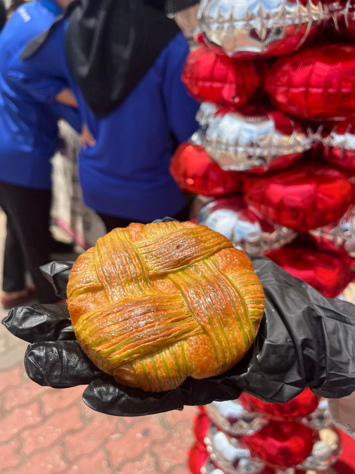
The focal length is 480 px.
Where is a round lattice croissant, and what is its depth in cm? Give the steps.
Location: (163, 304)
Edge pixels: (68, 304), (263, 304)
Apparent size = 263 − 68 = 195 px
Actual size ≈ 11.3 cm
Depth = focal length × actual size ÷ apparent size = 480 × 11.3 ÷ 195 = 27.8 cm
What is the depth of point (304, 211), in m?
0.342
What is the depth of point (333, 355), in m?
0.297
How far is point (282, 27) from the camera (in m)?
0.305
